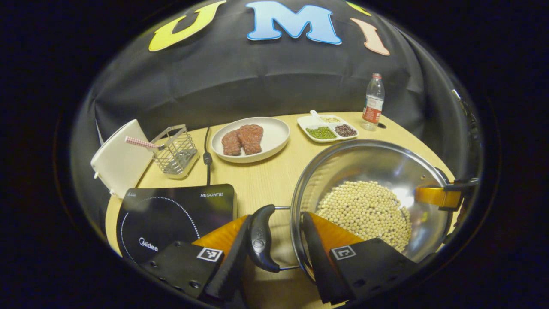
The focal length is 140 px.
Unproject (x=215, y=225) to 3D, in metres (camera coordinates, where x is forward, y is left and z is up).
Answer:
(0.137, 0.072, -0.096)

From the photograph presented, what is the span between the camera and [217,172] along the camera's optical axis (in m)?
0.302

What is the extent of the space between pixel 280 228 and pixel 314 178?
0.339ft

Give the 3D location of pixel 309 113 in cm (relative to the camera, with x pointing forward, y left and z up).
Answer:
(52.0, -14.3, 19.9)

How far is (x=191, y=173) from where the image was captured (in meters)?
0.305

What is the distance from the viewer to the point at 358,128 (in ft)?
1.330

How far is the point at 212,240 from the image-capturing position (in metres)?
0.086

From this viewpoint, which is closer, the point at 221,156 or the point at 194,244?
the point at 194,244

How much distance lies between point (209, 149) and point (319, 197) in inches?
13.31

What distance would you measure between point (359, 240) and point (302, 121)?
0.415m

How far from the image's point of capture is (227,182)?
274mm

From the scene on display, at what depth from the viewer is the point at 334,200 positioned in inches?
7.91

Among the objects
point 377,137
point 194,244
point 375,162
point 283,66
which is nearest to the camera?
point 194,244

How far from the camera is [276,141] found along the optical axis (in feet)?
1.213

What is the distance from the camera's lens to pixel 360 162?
21.3 centimetres

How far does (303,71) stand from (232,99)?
0.964 ft

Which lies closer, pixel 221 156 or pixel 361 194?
pixel 361 194

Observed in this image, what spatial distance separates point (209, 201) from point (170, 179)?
22.9 cm

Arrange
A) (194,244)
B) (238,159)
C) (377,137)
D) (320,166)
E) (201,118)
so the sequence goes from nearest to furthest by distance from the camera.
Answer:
(194,244), (320,166), (238,159), (377,137), (201,118)

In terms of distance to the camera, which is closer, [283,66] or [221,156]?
[221,156]

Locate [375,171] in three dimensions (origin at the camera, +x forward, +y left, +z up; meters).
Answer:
(0.212, -0.195, -0.032)

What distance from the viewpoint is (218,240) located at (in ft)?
0.281

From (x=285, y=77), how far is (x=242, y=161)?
37.6cm
